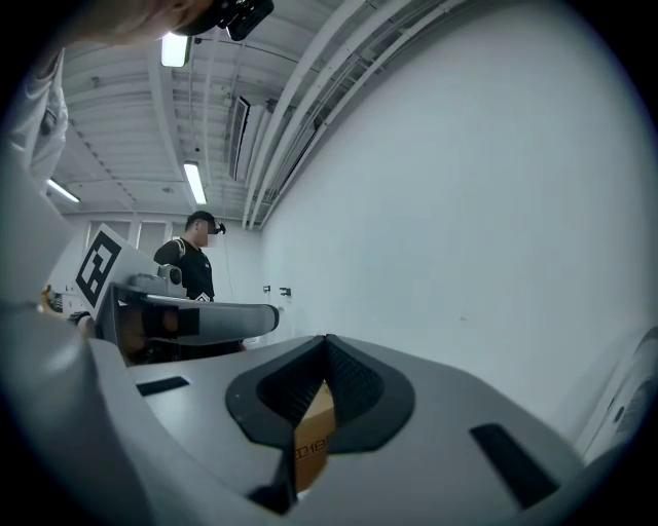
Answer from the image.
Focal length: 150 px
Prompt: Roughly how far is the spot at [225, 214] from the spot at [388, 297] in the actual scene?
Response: Around 382 centimetres.

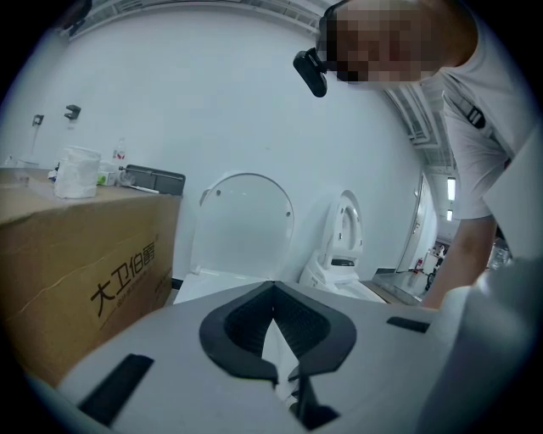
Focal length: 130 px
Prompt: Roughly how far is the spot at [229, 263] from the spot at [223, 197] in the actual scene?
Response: Around 25 centimetres.

